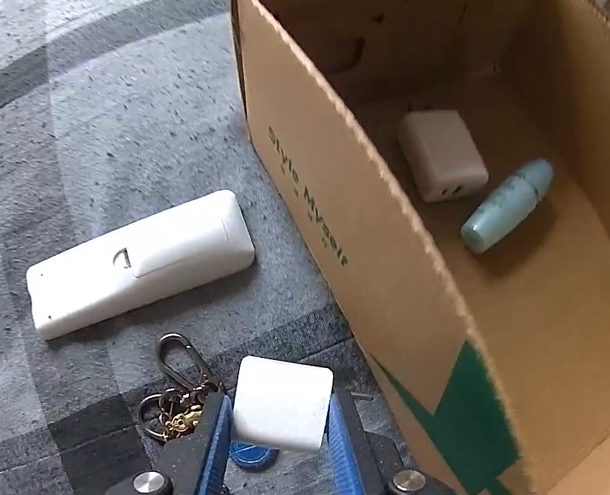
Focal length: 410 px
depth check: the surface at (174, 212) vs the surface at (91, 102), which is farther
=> The surface at (91, 102)
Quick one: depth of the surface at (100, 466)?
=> Around 17.6 cm
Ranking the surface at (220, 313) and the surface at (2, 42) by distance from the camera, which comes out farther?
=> The surface at (2, 42)
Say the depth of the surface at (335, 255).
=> Around 18.5 cm
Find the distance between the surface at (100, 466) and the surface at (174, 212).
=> Around 14.6 cm
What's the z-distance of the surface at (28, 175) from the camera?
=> Around 22.7 cm
